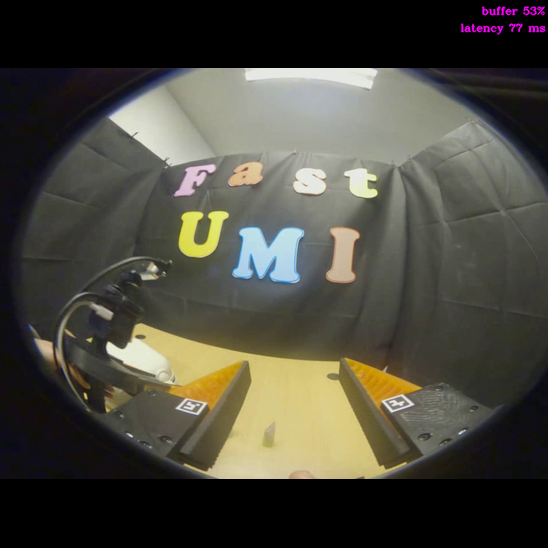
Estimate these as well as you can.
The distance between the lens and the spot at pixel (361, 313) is 0.758 meters.
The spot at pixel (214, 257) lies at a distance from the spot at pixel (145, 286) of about 0.560 meters.
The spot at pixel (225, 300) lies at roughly 0.874 meters from the camera.
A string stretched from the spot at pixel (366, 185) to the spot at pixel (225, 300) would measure 1.050 meters.
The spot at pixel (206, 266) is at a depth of 0.912 meters.
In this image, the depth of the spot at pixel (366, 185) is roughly 0.820 meters.
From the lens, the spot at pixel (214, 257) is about 0.910 meters away.
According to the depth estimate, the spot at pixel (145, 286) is 0.955 meters from the camera.
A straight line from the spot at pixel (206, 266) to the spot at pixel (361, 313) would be 0.816 meters long.
